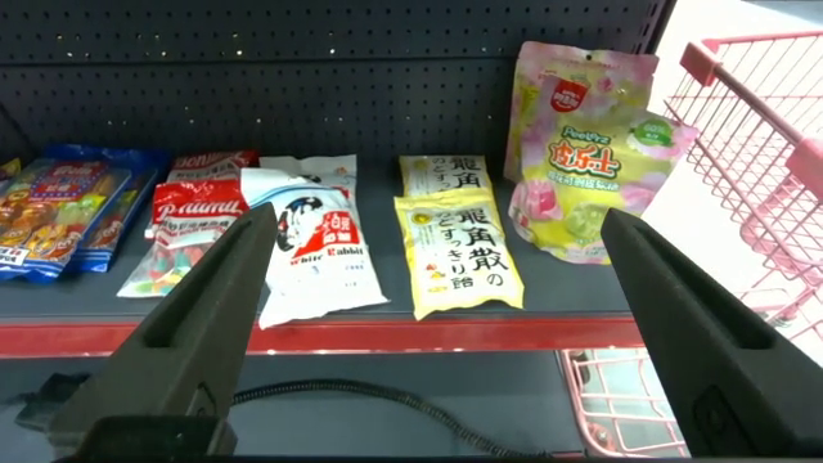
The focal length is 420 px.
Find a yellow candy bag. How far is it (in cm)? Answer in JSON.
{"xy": [461, 264], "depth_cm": 47.1}
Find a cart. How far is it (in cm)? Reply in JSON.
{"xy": [747, 97], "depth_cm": 39.4}
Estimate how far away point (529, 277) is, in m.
0.490
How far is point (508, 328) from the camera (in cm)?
45.0
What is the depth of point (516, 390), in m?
0.752
